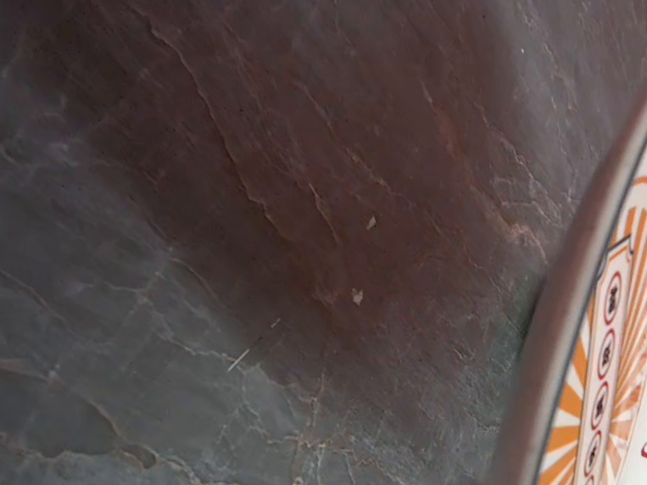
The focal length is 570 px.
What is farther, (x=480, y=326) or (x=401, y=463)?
(x=480, y=326)

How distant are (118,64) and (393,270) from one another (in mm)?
118

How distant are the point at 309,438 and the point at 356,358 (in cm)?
3.5

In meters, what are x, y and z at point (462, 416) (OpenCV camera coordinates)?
(0.070, 0.082, 0.275)

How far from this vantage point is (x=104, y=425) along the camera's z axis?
6.88 inches

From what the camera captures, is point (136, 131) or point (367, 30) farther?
point (367, 30)

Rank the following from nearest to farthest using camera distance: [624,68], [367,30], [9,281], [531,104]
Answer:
[9,281] < [367,30] < [531,104] < [624,68]

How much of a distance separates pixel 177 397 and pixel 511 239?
0.648 feet

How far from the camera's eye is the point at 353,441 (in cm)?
23.0

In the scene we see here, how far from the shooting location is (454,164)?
0.28 m

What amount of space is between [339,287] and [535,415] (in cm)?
16.5

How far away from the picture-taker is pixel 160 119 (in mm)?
191

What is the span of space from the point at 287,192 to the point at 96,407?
0.291 feet

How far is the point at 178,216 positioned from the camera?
192 millimetres

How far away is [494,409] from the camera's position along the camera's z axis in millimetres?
295

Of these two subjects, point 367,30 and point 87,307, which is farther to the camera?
point 367,30

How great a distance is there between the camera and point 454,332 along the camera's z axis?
27.3cm

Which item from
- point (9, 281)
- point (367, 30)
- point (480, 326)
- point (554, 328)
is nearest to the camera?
point (554, 328)

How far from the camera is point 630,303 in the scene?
12.6 centimetres

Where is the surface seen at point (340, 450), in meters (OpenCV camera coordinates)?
(0.007, 0.078, 0.225)

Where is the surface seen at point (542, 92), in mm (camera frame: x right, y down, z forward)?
(130, -82, 334)

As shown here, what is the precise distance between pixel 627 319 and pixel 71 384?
147 mm

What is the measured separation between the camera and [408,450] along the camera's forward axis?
0.25 meters
